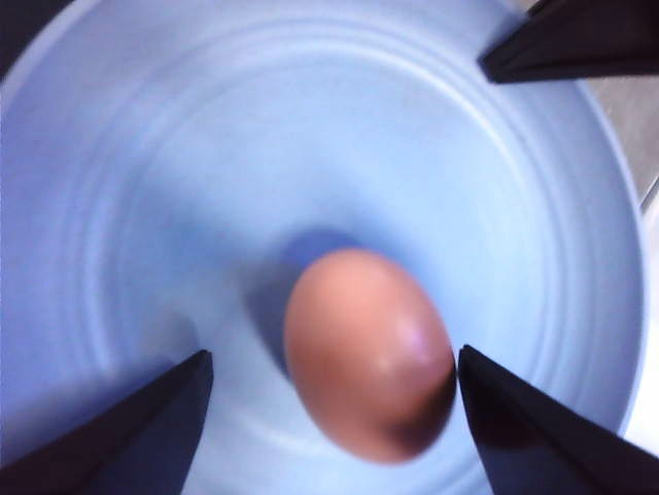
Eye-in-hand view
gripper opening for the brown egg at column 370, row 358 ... 4.4 centimetres
